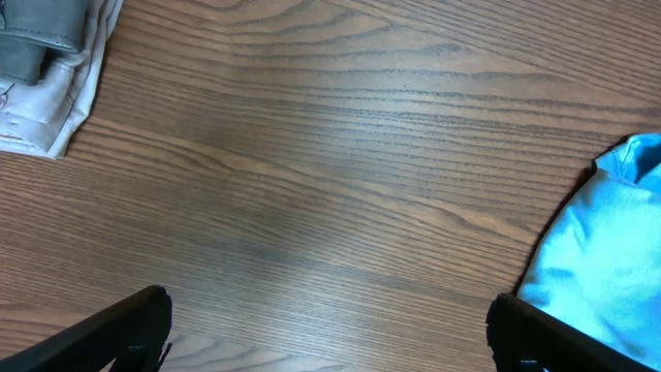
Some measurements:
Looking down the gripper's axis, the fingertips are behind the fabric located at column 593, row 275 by 150 millimetres.
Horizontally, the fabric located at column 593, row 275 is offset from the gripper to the right.
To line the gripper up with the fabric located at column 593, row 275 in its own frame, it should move 222 millimetres right and 119 millimetres down.
